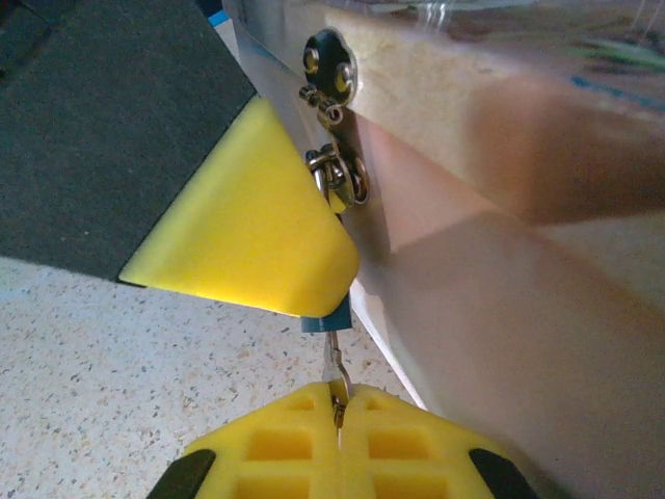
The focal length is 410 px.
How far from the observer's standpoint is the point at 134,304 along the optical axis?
250mm

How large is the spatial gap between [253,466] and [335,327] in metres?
0.032

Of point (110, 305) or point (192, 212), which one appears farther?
point (110, 305)

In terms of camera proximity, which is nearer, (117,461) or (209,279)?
(209,279)

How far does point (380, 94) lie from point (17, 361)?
0.962 feet

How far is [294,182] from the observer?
0.068m

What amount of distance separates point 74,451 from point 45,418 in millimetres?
34

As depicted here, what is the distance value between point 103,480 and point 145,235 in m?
0.183

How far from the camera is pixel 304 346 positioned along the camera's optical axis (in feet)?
0.644

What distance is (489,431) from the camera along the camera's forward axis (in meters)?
0.073

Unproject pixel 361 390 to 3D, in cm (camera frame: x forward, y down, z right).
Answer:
(8.5, 2.9, 0.6)

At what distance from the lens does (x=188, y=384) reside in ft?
0.669

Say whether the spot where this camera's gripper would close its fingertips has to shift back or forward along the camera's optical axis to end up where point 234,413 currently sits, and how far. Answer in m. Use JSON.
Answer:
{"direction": "forward", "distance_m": 0.094}

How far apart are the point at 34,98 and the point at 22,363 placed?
0.262m

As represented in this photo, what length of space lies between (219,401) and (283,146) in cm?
16.1

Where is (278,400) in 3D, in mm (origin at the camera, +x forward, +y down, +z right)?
(81, 30, -11)

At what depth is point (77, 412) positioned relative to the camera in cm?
21.4

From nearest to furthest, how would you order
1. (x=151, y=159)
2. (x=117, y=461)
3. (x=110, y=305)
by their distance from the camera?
(x=151, y=159) → (x=117, y=461) → (x=110, y=305)

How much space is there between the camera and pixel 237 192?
63mm

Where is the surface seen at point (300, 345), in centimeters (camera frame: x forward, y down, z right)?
(19.7, 4.5, -1.6)

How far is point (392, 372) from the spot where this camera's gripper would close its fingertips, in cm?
8.7

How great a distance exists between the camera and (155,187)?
6.0 centimetres

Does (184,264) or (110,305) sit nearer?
(184,264)

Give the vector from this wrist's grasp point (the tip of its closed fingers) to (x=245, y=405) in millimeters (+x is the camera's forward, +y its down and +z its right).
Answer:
(94, 36, -42)

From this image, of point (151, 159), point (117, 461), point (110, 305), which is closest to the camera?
point (151, 159)

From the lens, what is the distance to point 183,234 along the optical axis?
0.061 m

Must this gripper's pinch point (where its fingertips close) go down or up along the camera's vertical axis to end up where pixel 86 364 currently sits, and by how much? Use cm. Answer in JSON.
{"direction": "down", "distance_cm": 2.9}
